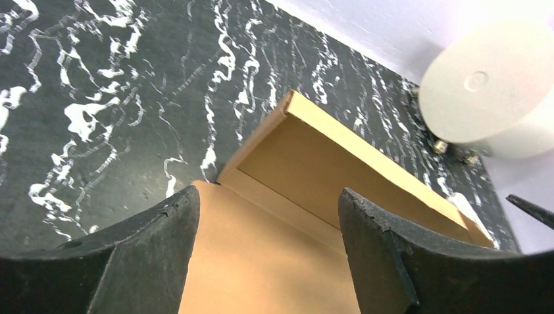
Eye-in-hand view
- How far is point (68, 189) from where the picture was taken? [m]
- I'd estimate 0.229 m.
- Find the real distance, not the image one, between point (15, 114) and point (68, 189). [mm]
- It's about 79 mm.
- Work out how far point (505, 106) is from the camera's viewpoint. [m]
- It's about 0.492 m away.
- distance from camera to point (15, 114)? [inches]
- Maybe 9.2 in.
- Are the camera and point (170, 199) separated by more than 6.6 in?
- No.
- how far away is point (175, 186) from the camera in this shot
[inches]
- That's 11.0 in.
